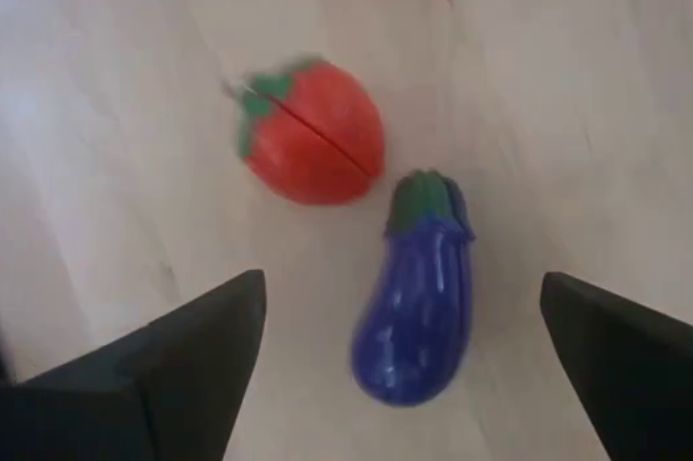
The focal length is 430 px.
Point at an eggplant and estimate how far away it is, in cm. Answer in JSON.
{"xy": [413, 331], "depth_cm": 12.2}
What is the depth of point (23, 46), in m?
0.173
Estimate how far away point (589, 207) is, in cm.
14.0
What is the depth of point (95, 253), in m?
0.175
